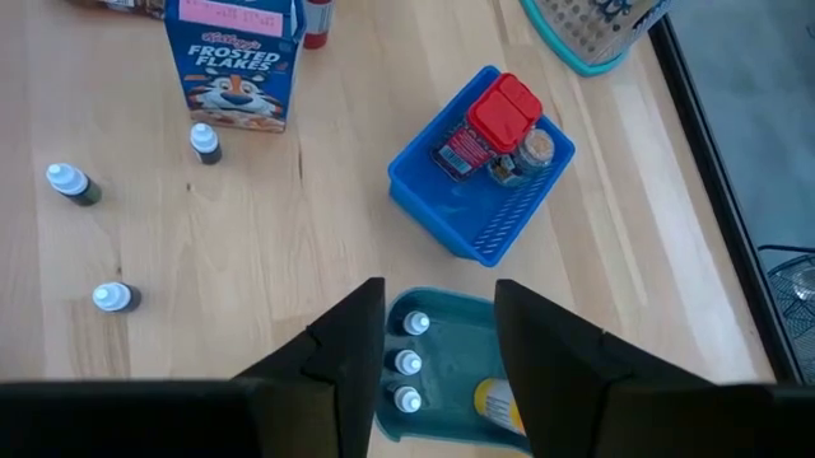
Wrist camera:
1. By how much should the gripper move forward to bring its tips level with the blue basket at (x=474, y=211)? I need it in centimetres.
It's 27.9cm.
2. Along the approach axis only, how far from the fingertips to the bottle at (x=69, y=180)? I need it in centimetres.
16.1cm more.
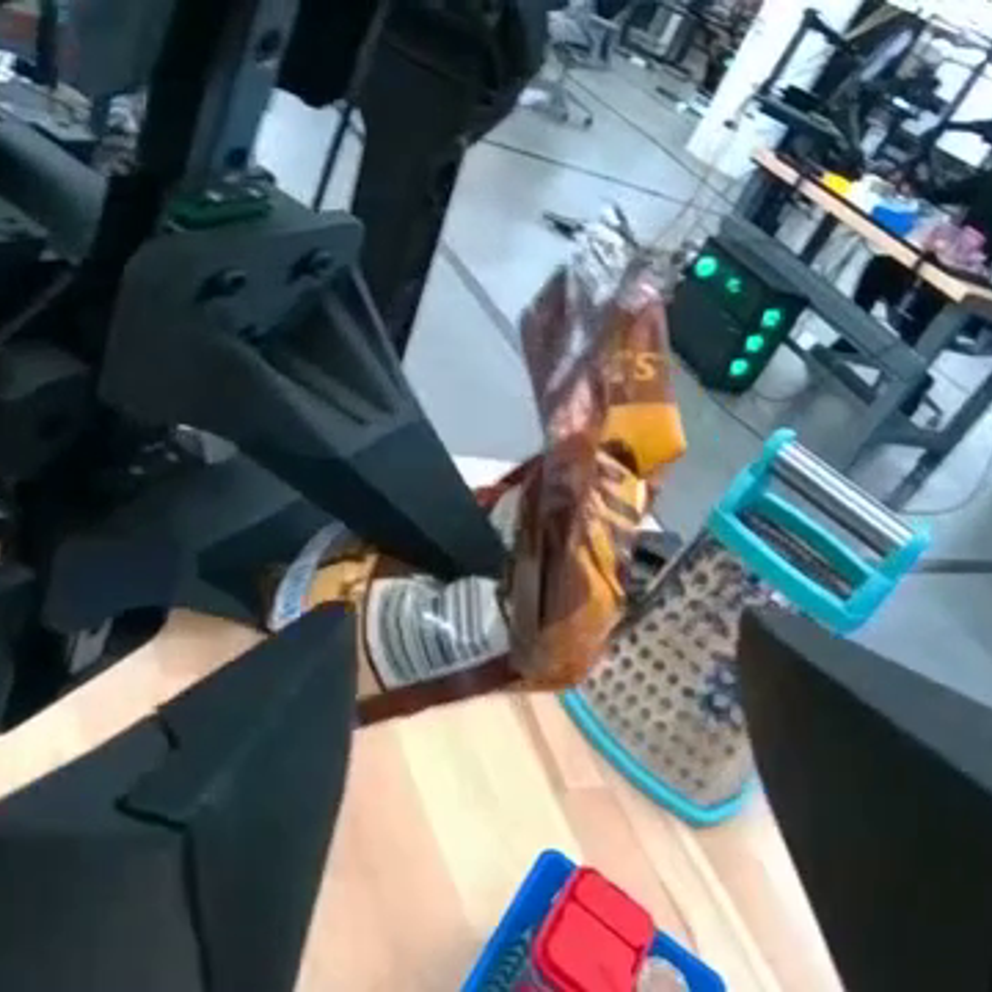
3. By how much should the gripper move forward to bring its tips level with the blue basket at (x=505, y=952)? I need it in centimetres.
It's 22.6cm.
